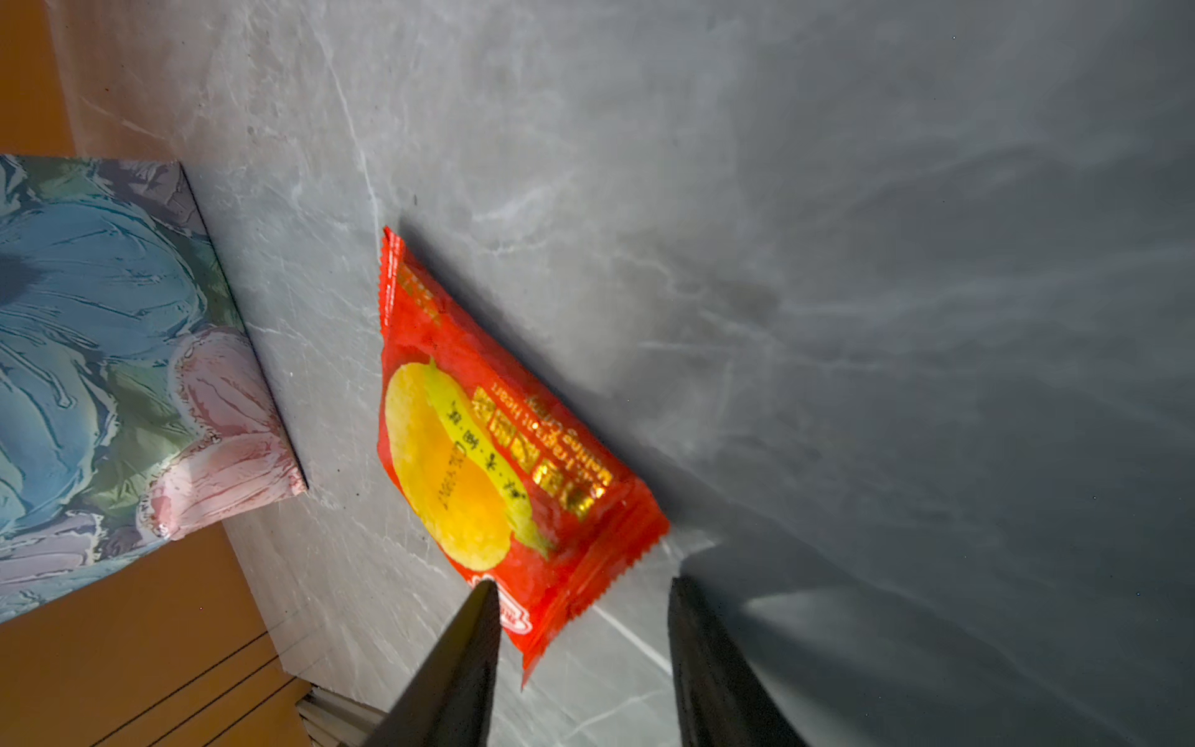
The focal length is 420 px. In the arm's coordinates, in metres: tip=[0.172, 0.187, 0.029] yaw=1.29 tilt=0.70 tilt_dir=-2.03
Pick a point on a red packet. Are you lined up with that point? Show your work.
Red packet: pixel (541, 517)
Spot straight below the gripper: (583, 596)
Error right in the image: about -0.012 m
Error up in the image: about 0.014 m
Image right, in the arm's axes = (cos(yaw), sin(yaw)) = (cos(1.29), sin(1.29)) = (0.277, 0.961)
Image up, in the arm's axes = (-sin(yaw), cos(yaw)) = (-0.961, 0.277)
Move = error right * image right + error up * image up = -0.012 * (0.277, 0.961) + 0.014 * (-0.961, 0.277) = (-0.017, -0.008) m
New position = tip + move = (0.172, 0.187) + (-0.017, -0.008) = (0.155, 0.179) m
Length of the move = sqrt((-0.017)^2 + (-0.008)^2) = 0.019 m
Lined up (within 0.02 m)? 0.019 < 0.02, so yes
